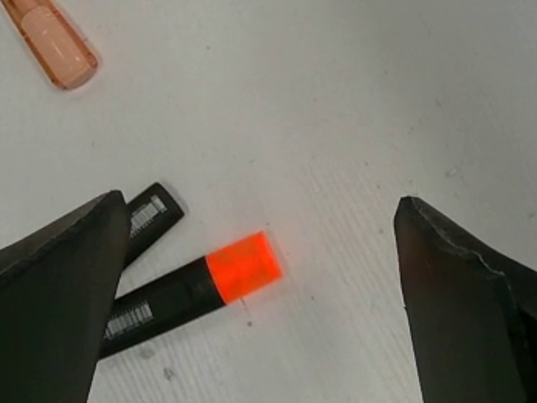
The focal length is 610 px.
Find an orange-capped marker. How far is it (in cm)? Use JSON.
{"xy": [225, 275], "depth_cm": 30.3}
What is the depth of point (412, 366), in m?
0.306
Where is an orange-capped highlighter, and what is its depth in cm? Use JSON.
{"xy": [56, 42], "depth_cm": 33.6}
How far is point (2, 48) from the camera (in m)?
0.351
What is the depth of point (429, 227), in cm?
12.3
